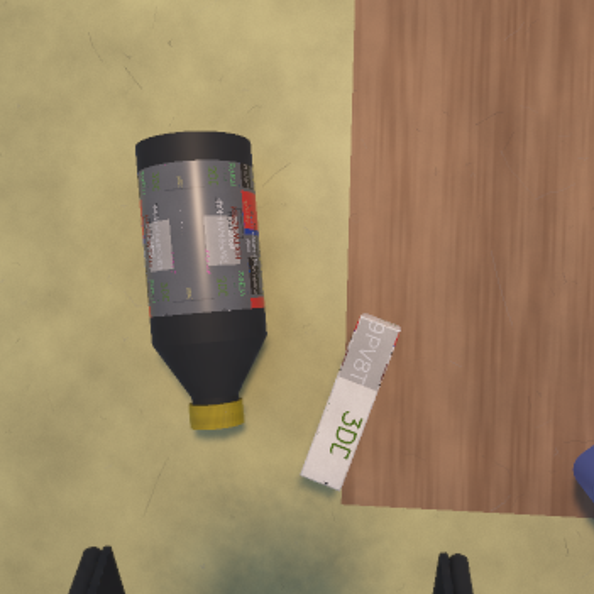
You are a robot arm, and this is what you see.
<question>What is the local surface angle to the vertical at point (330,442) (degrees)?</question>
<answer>90 degrees</answer>
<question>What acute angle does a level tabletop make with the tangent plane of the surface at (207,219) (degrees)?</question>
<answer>22 degrees</answer>
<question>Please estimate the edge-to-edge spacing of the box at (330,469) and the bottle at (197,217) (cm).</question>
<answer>4.0 cm</answer>
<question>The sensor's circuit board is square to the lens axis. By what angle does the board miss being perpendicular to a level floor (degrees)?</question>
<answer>82 degrees</answer>
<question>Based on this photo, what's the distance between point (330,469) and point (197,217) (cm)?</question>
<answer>14.5 cm</answer>
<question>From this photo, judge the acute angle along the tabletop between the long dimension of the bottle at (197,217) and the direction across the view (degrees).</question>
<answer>85 degrees</answer>
